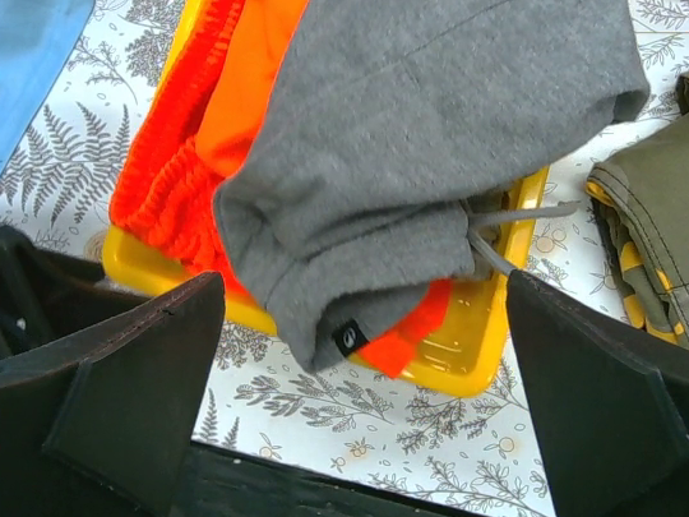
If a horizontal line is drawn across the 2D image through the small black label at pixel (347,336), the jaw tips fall above it.
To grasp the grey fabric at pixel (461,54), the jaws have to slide right.
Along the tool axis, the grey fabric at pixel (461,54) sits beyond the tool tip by 4in.
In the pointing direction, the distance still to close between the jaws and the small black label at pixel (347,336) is 1in.
